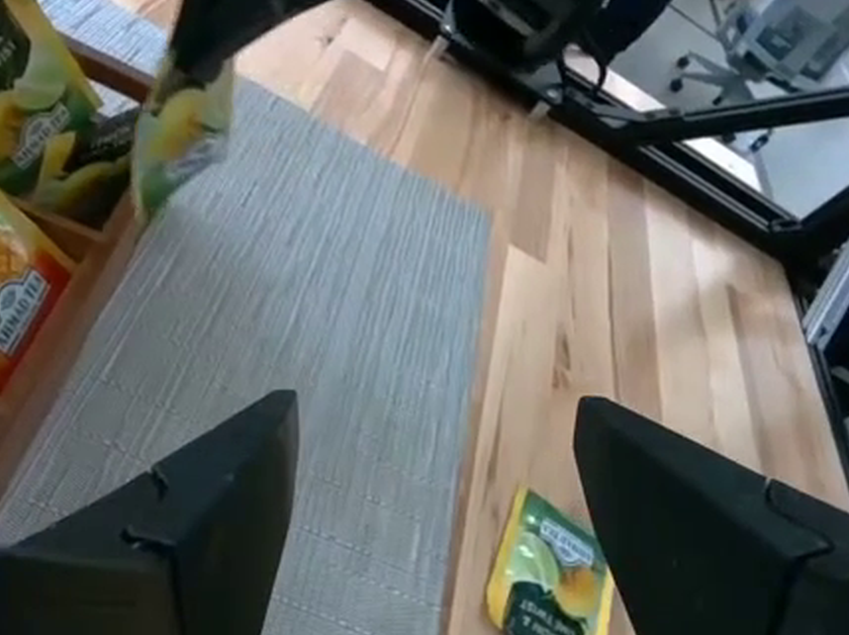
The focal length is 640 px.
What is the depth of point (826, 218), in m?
0.618
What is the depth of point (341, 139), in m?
0.439
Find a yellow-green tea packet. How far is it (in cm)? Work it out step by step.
Pixel: (187, 111)
Endpoints: (138, 131), (226, 145)
Apparent size = sqrt((226 - 138)^2 + (145 - 131)^2) = 89 px
True size: about 3.5 cm
Depth = focal length * true size / apparent size = 640 * 3.5 / 89 = 25.2 cm
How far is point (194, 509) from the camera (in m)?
0.066
